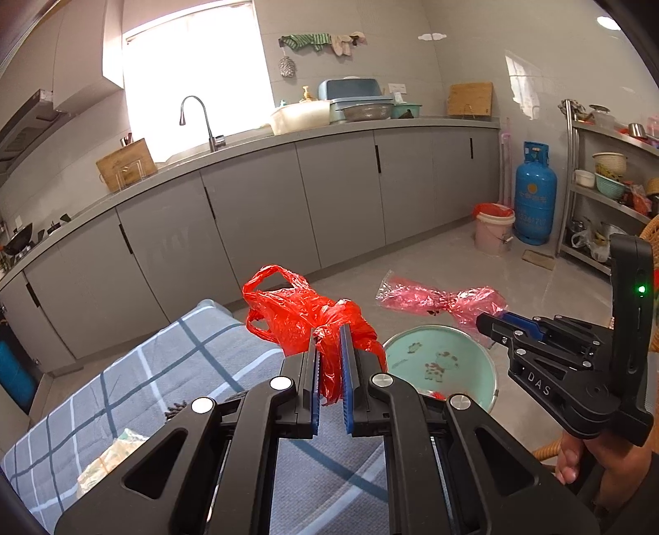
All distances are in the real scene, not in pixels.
A straight line from point [219, 130] to point [364, 110] would be 87.2 centimetres long.
Point [219, 130] appears at a camera distance of 129.6 centimetres.
From where the picture was taken, point [527, 398] is about 53.4 centimetres away.
The z-distance from the camera to point [327, 175] is 112.7 centimetres.
